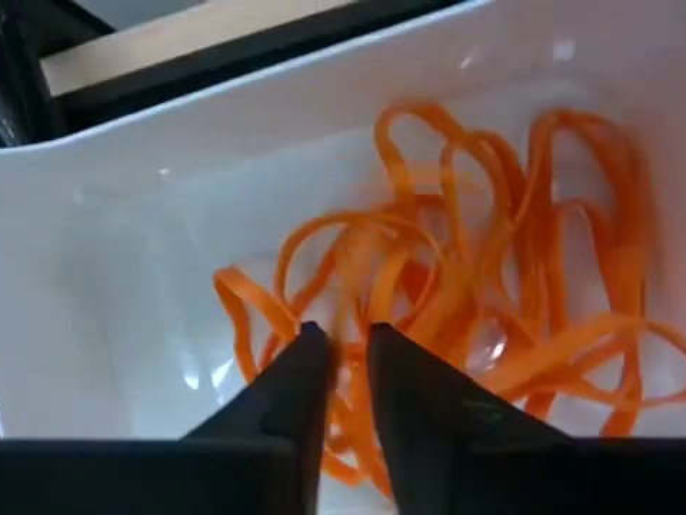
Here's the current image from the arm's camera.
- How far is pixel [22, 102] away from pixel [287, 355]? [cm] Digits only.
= 11.8
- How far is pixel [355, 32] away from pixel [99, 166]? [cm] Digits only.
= 8.3
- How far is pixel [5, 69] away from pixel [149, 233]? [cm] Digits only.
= 6.5
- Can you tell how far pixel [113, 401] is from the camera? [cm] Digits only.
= 16.3
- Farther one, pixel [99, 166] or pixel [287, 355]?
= pixel [99, 166]
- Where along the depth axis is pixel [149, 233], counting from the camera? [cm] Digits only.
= 15.9
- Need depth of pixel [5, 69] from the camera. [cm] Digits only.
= 13.0
